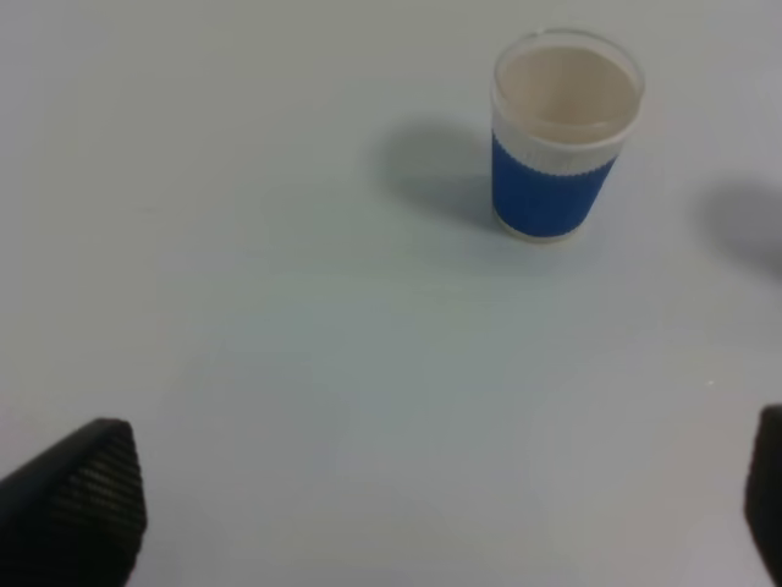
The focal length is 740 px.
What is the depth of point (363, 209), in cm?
42.7
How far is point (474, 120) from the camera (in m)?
0.464
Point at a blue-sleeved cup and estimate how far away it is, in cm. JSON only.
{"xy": [568, 86], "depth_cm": 35.5}
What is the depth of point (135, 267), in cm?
40.7
